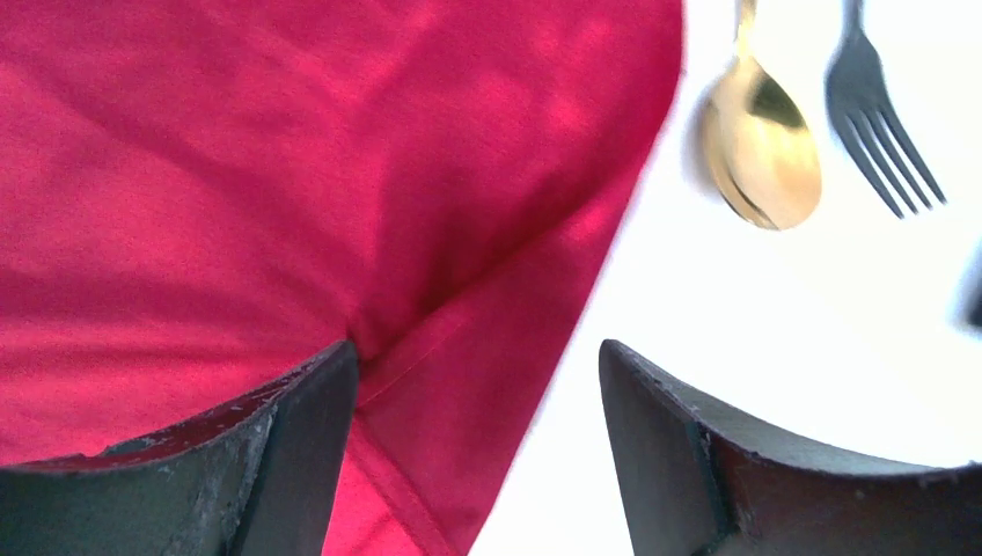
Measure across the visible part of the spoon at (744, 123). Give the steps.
Actual span ~ 3.2 cm
Endpoints: (702, 141), (792, 103)
Apparent span = sqrt((792 - 702)**2 + (141 - 103)**2) = 98 px
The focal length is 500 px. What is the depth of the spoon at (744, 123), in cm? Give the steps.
Distance from the camera = focal length * actual span / apparent span = 500 * 3.2 / 98 = 16.3 cm
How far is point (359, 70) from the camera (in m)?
0.14
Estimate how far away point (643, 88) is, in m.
0.15
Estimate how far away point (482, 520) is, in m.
0.17
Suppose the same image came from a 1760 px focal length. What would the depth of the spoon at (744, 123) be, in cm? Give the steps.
Distance from the camera = focal length * actual span / apparent span = 1760 * 3.2 / 98 = 57.5 cm
